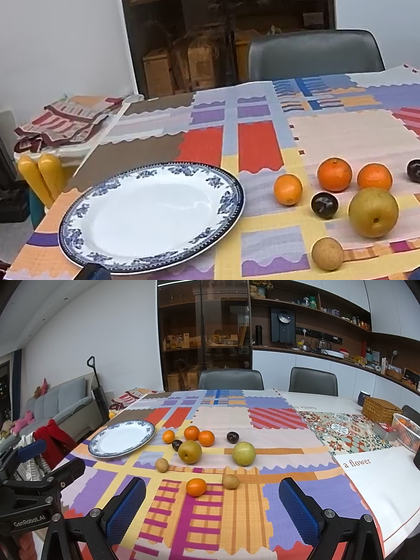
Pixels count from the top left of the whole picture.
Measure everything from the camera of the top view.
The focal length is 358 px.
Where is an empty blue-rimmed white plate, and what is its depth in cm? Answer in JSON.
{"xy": [154, 215], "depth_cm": 39.3}
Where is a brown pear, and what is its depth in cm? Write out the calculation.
Location: (374, 212)
Edge pixels: (354, 231), (391, 194)
Apparent span = √((391 − 354)² + (231 − 194)²) = 52 px
True span ≈ 4.8 cm
Distance from the camera = focal length × true span ÷ apparent span = 358 × 4.8 ÷ 52 = 33.0 cm
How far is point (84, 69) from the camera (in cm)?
165.5
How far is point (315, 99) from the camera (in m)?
0.701
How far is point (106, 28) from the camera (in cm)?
157.6
